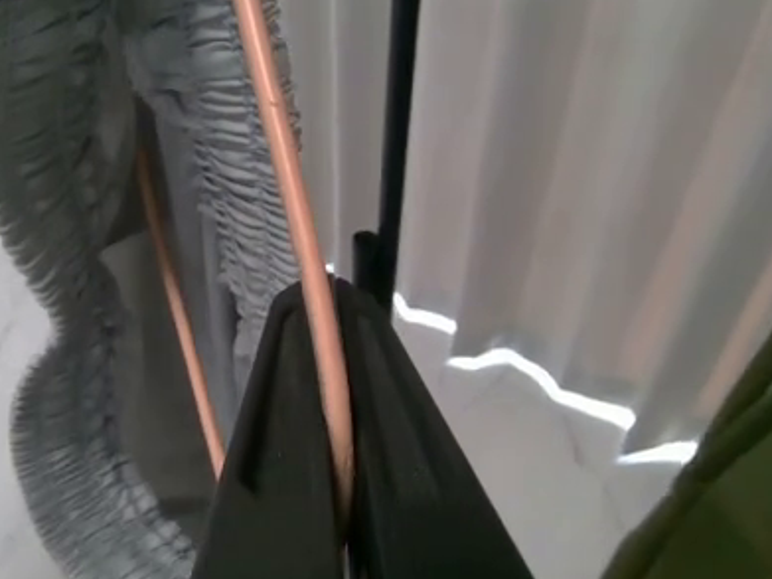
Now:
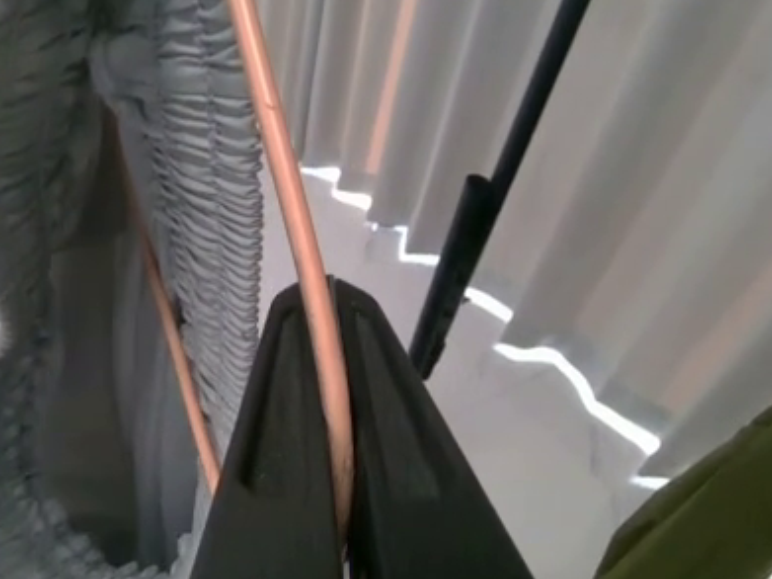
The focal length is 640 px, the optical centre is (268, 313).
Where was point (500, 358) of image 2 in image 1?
[457, 371]
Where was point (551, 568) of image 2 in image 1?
[566, 577]
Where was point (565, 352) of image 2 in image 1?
[517, 349]
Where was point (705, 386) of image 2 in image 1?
[657, 349]
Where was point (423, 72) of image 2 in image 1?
[303, 114]
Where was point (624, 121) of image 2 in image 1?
[503, 117]
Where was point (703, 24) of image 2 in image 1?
[547, 11]
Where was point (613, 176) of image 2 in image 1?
[509, 171]
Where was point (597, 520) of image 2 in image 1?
[596, 512]
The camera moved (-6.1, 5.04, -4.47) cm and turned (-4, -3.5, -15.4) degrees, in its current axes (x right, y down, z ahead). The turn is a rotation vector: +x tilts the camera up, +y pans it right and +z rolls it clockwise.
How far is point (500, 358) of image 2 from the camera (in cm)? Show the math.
Same point in image 1: (457, 371)
Lens distortion: small
With the camera's turn undone = (457, 371) rotated by (4, 3.5, 15.4) degrees = (482, 381)
Shift in y = 381 - 358 = 23 px
Pixels from centre = 381 - 313 = 68 px
Depth = (focal length * move down - pixels from centre * move ahead) / shift = (640 * 5.04 - 68 * (-4.47)) / 23 = (3225.6 - (-303.96)) / 23 = 3529.56 / 23 = 153.5 cm
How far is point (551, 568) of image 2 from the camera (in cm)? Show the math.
Same point in image 1: (566, 577)
Lens distortion: small
With the camera's turn undone = (566, 577) rotated by (4, 3.5, 15.4) degrees = (529, 607)
Shift in y = 607 - 568 = 39 px
Pixels from centre = 607 - 313 = 294 px
Depth = (focal length * move down - pixels from centre * move ahead) / shift = (640 * 5.04 - 294 * (-4.47)) / 39 = (3225.6 - (-1314.18)) / 39 = 4539.78 / 39 = 116.4 cm
